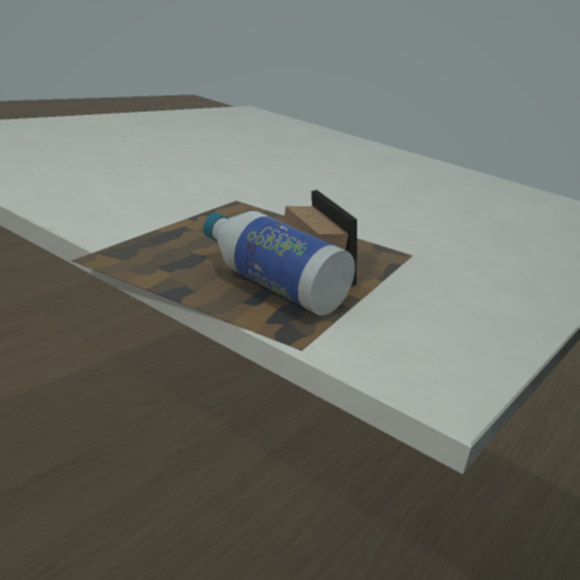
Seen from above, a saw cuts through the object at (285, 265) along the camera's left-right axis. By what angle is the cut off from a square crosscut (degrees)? 52
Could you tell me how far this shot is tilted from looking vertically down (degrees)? 66
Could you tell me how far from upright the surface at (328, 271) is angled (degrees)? 0
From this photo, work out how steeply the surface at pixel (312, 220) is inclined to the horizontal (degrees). 1
